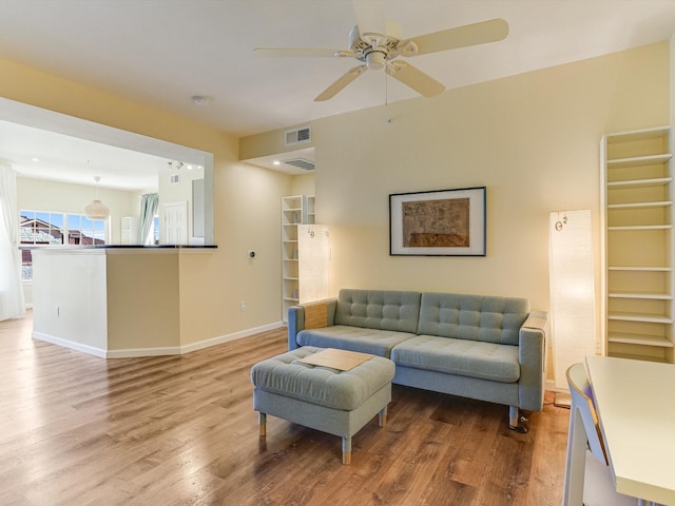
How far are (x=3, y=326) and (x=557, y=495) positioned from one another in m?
7.73

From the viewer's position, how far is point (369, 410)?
2352 millimetres

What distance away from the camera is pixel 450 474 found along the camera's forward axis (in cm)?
205

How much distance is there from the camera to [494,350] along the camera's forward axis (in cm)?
288

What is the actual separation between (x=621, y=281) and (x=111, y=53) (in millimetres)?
4540

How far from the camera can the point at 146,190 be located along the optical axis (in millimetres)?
9461

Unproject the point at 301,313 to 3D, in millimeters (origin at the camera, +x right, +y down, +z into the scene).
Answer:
(-357, 595, 3621)

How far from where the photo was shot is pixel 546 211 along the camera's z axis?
130 inches

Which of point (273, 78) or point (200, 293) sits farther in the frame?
point (200, 293)

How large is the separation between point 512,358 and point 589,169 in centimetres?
178

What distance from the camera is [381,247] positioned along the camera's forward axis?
4.16 metres

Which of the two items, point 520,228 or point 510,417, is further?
point 520,228

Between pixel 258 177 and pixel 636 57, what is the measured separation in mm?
4455

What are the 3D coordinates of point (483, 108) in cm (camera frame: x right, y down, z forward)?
(140, -139, 355)

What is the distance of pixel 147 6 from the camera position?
241 centimetres

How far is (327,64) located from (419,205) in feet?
5.34

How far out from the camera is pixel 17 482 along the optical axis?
6.50 ft

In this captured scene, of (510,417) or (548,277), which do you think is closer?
(510,417)

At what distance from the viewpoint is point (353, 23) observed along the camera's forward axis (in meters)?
2.59

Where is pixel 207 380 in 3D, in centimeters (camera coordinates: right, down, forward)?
(-125, 122, 353)

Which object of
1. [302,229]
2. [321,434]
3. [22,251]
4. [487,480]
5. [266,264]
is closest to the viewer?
[487,480]

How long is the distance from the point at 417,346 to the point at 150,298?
3.14 m

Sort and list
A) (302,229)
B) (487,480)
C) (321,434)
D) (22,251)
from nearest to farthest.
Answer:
(487,480)
(321,434)
(302,229)
(22,251)
